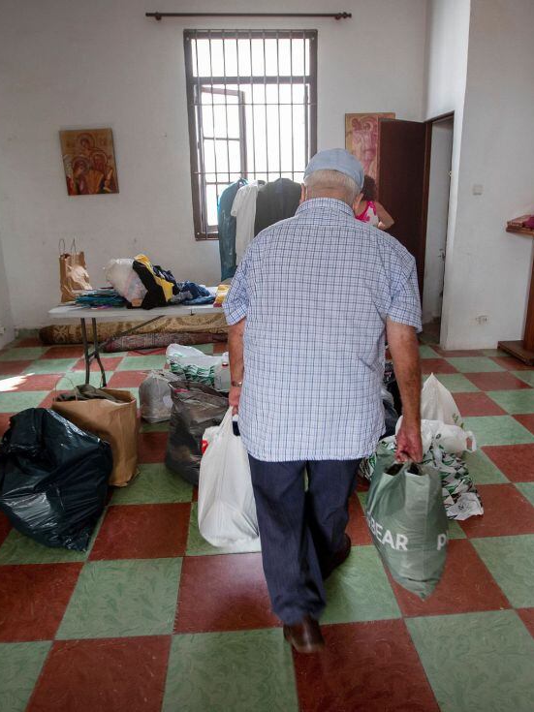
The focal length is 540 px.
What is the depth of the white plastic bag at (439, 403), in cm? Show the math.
Edges: (433, 374), (434, 420)
Physical size ≈ 25.0 cm
Size in the image = √((434 - 433)² + (420 - 374)²) = 46 px
Depth = focal length × physical size / size in the image = 540 × 25.0 / 46 = 293.5 cm
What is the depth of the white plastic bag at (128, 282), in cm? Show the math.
Edges: (116, 259), (135, 307)
Physical size ≈ 31.7 cm
Size in the image = √((135 - 116)² + (307 - 259)²) = 52 px
Depth = focal length × physical size / size in the image = 540 × 31.7 / 52 = 329.2 cm
